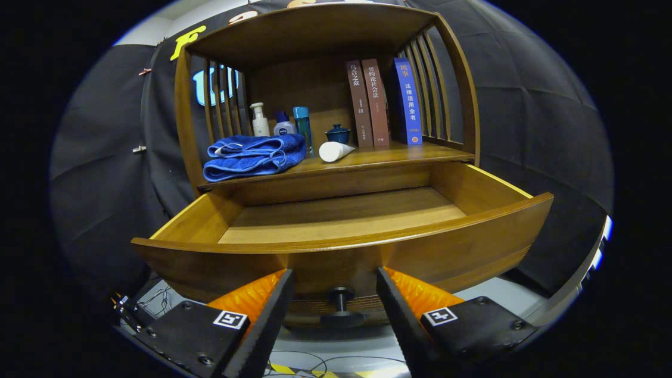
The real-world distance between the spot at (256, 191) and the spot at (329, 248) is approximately 14.0 inches.
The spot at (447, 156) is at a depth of 11.5 inches.
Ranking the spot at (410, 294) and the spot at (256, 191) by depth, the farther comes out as the spot at (256, 191).
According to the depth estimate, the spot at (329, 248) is 4.7 inches from the camera.
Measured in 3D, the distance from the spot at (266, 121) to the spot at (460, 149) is 18.9 inches.
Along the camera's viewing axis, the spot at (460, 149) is 12.7 inches out.
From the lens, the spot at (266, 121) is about 19.0 inches away.
